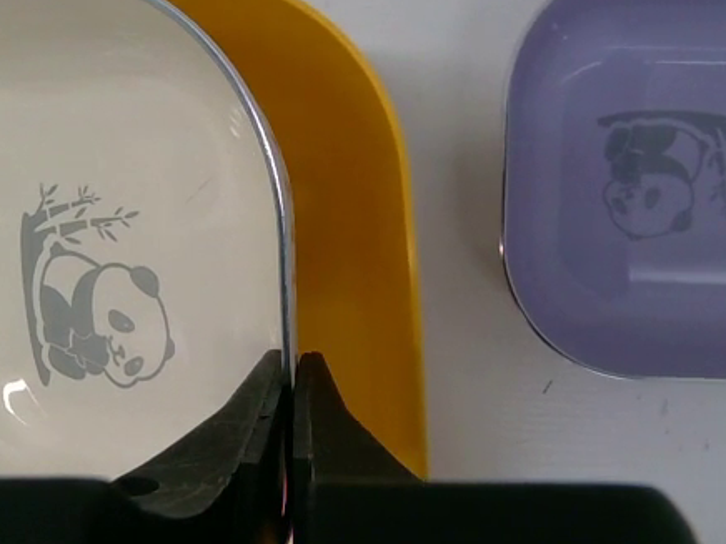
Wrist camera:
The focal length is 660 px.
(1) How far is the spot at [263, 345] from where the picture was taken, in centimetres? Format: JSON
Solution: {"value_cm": 15.9}
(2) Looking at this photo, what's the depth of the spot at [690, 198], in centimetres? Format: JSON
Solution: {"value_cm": 26.1}
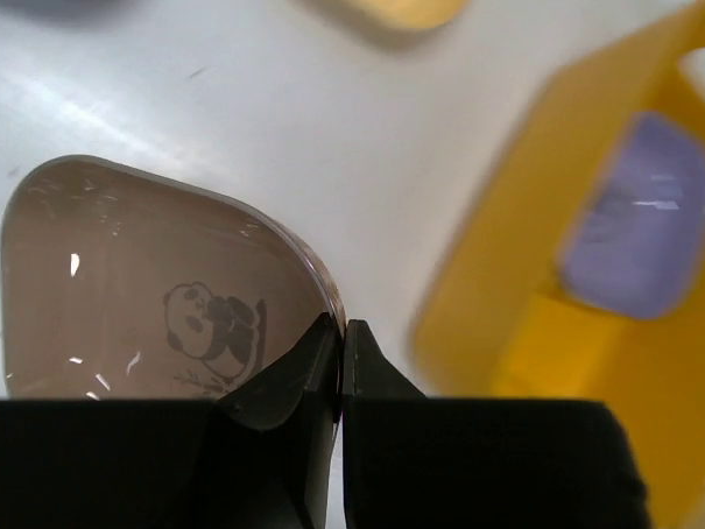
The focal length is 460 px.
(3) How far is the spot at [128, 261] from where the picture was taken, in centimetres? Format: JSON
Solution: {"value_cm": 18.3}
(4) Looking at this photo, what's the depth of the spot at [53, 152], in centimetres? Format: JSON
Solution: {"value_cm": 23.9}
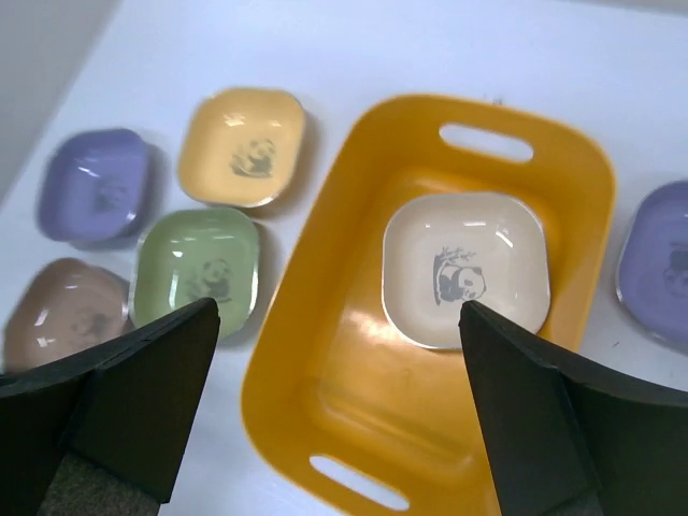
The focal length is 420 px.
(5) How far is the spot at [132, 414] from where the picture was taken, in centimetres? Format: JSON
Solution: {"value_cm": 9.3}
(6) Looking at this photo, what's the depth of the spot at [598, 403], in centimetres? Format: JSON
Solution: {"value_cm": 6.5}
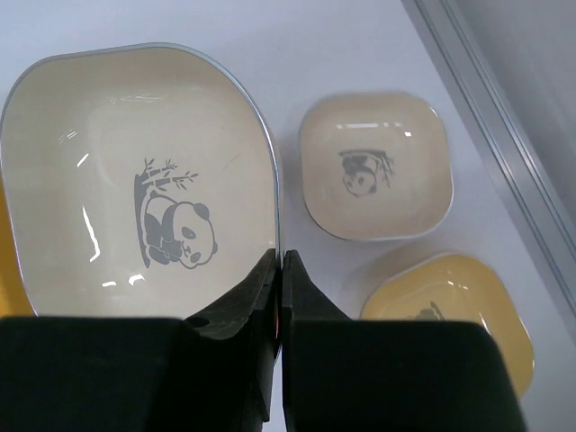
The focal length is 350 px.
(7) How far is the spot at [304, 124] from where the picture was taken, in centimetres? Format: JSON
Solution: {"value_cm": 35.0}
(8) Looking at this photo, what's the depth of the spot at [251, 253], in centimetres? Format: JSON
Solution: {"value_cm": 16.5}
